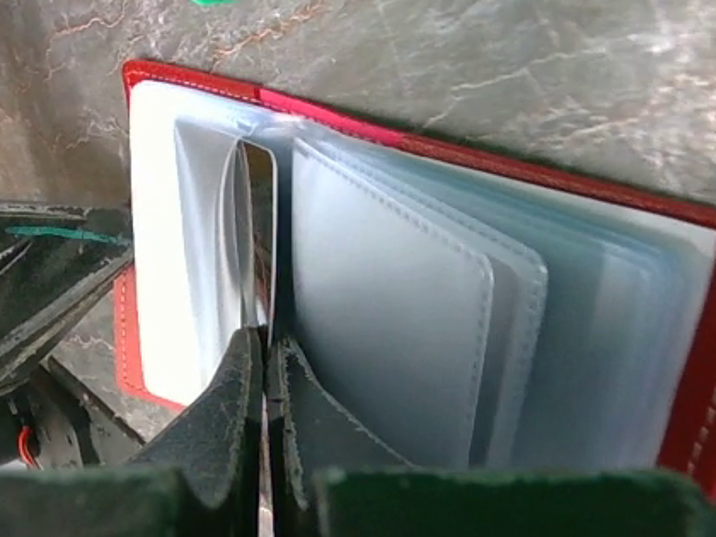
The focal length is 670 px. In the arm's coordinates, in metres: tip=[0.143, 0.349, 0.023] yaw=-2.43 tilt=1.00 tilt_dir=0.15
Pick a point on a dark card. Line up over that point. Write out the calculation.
Dark card: pixel (259, 224)
Spot straight below the gripper: (312, 328)
Offset right in the picture ~ -0.001 m
Offset up in the picture ~ 0.029 m
Picture right, in the arm's axes = (cos(yaw), sin(yaw)) = (cos(-2.43), sin(-2.43)) = (-0.757, -0.653)
Picture up, in the arm's axes = (-sin(yaw), cos(yaw)) = (0.653, -0.757)
Move = offset right * picture right + offset up * picture up = -0.001 * (-0.757, -0.653) + 0.029 * (0.653, -0.757) = (0.020, -0.021) m
Target = tip + move = (0.143, 0.349) + (0.020, -0.021) = (0.163, 0.328) m
Distance to move = sqrt(0.020**2 + (-0.021)**2) = 0.029 m
Lined up before moving (within 0.02 m)? 0.029 >= 0.02, so no
